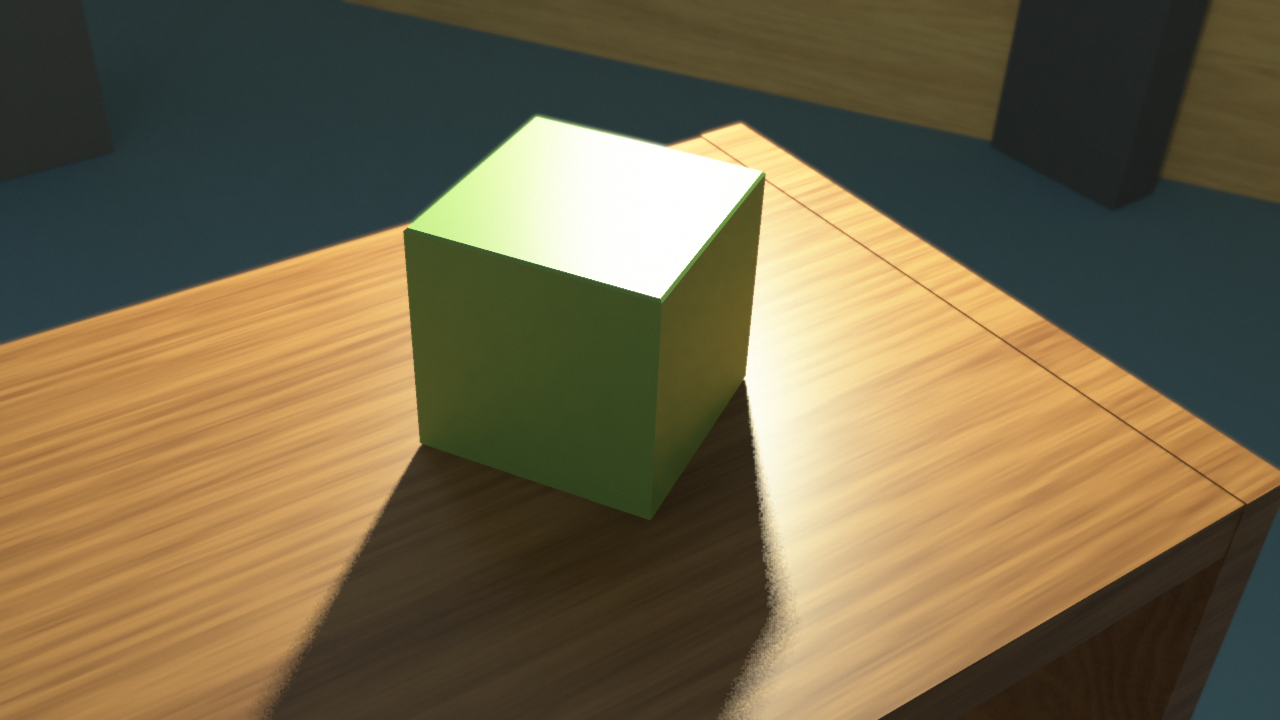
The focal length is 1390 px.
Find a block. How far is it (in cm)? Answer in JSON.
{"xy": [583, 310], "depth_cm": 27.0}
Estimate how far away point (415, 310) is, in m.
0.289
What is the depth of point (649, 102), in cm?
294.8
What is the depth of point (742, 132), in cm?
43.9
